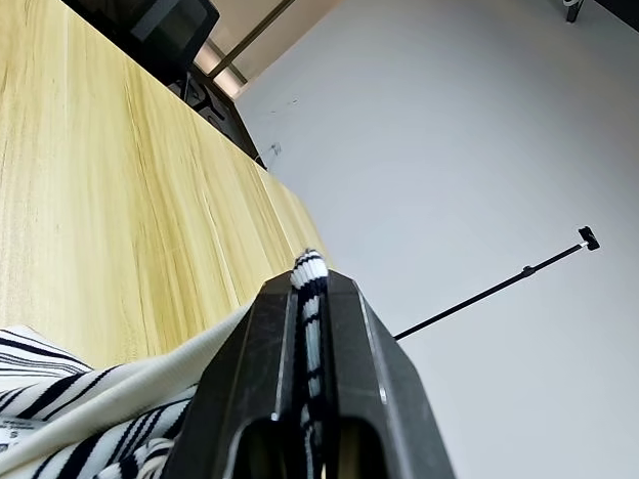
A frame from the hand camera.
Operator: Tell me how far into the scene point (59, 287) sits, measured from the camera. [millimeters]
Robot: The range from the camera to point (59, 287) is 245mm.
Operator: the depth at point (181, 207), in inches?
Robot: The distance between the lens and point (181, 207) is 17.9in.
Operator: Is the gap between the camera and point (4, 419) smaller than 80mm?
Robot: No
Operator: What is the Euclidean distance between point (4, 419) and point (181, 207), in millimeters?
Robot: The real-world distance between point (4, 419) and point (181, 207) is approximately 340mm.
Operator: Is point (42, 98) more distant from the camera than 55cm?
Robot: No
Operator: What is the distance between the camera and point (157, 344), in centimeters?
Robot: In this image, the depth of point (157, 344) is roughly 29.1cm.
